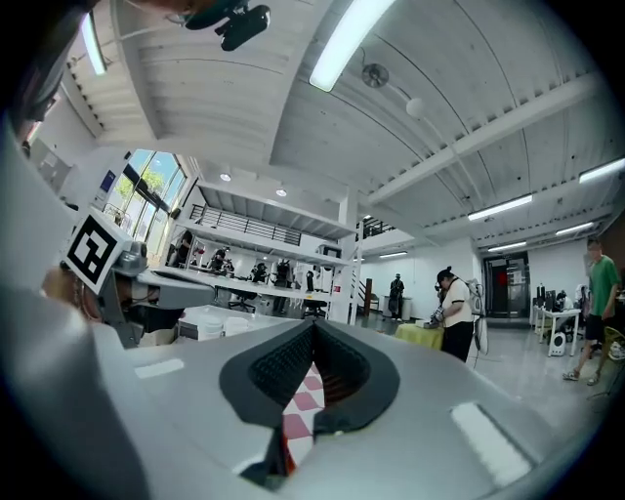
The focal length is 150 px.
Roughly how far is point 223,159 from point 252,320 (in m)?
2.33

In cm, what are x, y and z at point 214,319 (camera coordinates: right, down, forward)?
(-35.2, 25.7, 43.2)

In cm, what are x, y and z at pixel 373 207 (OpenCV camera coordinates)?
(115.5, -77.2, 267.6)

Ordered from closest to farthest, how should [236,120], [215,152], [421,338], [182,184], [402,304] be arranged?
1. [421,338]
2. [236,120]
3. [215,152]
4. [402,304]
5. [182,184]

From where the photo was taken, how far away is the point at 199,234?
139.1cm

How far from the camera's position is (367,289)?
4727 millimetres

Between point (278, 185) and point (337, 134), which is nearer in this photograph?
point (337, 134)

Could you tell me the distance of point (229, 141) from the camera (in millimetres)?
1749

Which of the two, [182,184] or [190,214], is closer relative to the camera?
[182,184]

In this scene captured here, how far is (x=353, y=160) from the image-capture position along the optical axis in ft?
6.30

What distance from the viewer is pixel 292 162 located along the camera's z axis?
213.9 cm

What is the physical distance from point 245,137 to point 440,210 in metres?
3.80

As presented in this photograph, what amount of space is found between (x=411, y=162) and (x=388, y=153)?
1.257ft

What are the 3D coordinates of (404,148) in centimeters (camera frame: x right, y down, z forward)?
(116.7, -126.5, 150.0)

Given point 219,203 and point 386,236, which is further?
point 386,236

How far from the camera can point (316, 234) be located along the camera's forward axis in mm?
2178

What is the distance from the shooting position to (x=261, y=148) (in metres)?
1.91

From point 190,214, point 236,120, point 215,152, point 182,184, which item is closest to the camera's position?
point 236,120

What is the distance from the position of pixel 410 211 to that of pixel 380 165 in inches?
59.13

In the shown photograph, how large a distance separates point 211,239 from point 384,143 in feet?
8.07

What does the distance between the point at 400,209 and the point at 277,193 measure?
6.24 metres

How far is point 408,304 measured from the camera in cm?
391.1

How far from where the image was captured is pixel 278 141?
5.724 ft
